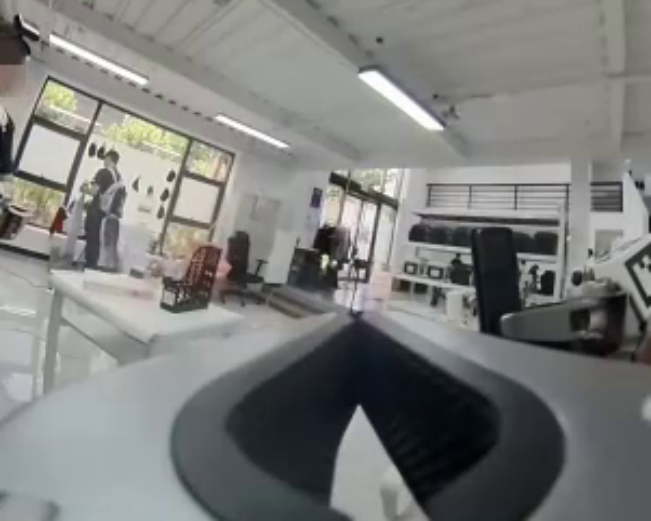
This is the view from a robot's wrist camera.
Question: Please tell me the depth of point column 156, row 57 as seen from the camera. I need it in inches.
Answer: Around 111.3 inches.

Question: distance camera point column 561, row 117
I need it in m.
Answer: Around 2.681 meters.

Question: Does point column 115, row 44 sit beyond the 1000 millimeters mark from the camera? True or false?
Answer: True.

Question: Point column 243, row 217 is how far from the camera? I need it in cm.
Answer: Around 487.6 centimeters.

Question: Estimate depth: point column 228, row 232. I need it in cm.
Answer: Around 498.0 centimeters.

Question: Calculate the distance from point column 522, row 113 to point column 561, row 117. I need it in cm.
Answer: Around 43.9 centimeters.

